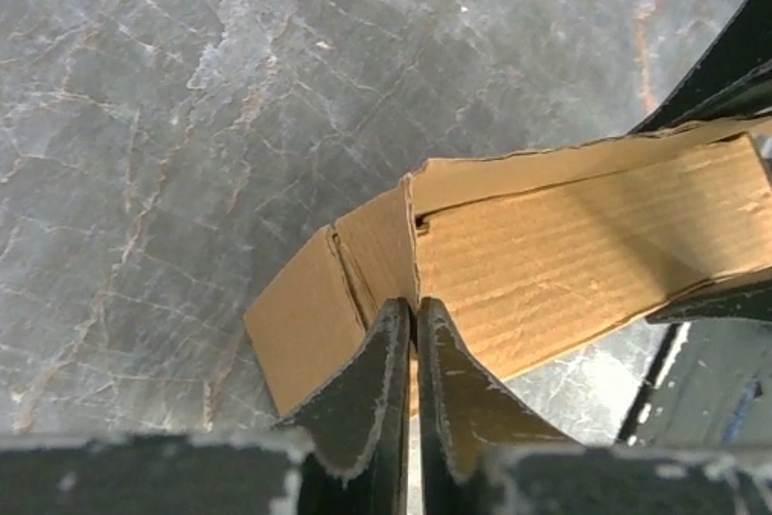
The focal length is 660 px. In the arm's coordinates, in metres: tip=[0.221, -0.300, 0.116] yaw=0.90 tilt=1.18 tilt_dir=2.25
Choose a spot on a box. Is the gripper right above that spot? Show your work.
Box: at (553, 238)
Going straight down, the gripper lands at: (279, 346)
Offset right in the picture ≈ 0.052 m
Offset up in the picture ≈ 0.026 m
Picture right, in the arm's axes = (cos(yaw), sin(yaw)) = (cos(0.90), sin(0.90)) = (0.622, 0.783)
Picture up, in the arm's axes = (-sin(yaw), cos(yaw)) = (-0.783, 0.622)
Move = offset right × picture right + offset up × picture up = 0.052 × (0.622, 0.783) + 0.026 × (-0.783, 0.622) = (0.012, 0.057) m
New position = tip + move = (0.221, -0.300) + (0.012, 0.057) = (0.233, -0.243) m
Distance to move = √(0.012² + 0.057²) = 0.058 m
Lined up (within 0.02 m)? 0.058 ≥ 0.02, so no
